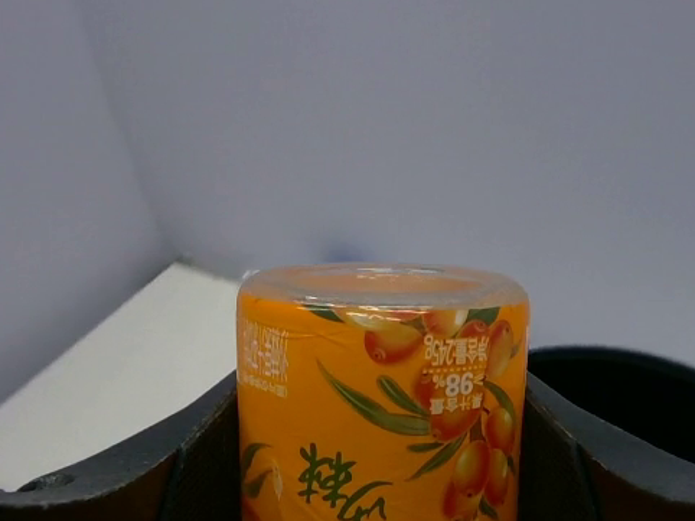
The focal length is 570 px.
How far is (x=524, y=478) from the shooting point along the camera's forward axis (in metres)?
0.113

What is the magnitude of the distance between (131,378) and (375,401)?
2.273 ft

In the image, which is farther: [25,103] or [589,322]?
[25,103]

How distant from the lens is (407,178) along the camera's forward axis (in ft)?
2.058

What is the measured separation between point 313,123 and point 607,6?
326 millimetres

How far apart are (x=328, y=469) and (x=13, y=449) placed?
0.710 meters

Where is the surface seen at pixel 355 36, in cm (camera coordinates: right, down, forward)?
(0.9, -21.9, 57.1)

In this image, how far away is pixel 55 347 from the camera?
2.670 feet

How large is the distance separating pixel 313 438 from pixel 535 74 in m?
0.478

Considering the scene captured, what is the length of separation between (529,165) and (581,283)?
0.140 m

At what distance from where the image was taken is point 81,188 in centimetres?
80.5

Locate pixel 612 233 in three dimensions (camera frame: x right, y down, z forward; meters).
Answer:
(0.256, -0.027, 0.533)

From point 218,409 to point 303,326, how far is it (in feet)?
0.104

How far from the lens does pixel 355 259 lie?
73.8cm

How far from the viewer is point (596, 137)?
49.6 cm

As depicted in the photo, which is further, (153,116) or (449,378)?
(153,116)

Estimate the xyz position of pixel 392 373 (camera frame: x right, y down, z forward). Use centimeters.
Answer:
(0.8, 1.9, 9.6)

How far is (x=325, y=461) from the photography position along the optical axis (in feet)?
0.276

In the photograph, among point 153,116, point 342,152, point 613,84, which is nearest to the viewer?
point 613,84

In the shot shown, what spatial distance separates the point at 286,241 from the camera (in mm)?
790

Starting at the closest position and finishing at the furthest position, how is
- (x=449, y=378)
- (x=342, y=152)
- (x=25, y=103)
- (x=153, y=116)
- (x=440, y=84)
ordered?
1. (x=449, y=378)
2. (x=440, y=84)
3. (x=342, y=152)
4. (x=25, y=103)
5. (x=153, y=116)

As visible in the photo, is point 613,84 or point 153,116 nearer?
point 613,84

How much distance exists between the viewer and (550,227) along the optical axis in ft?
1.857
